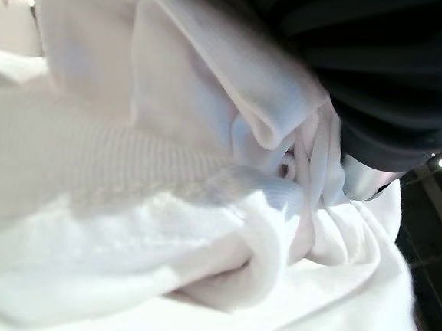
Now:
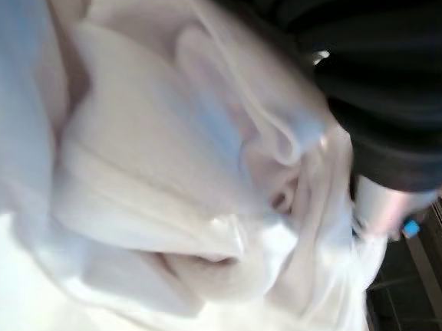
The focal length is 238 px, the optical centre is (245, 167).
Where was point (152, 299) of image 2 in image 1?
out of view
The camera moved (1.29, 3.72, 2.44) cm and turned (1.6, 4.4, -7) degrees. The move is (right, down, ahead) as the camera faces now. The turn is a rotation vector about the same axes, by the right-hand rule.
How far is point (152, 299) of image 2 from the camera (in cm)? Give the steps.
In image 1: out of view, so can't triangulate
Depth by eye: about 8.0 cm
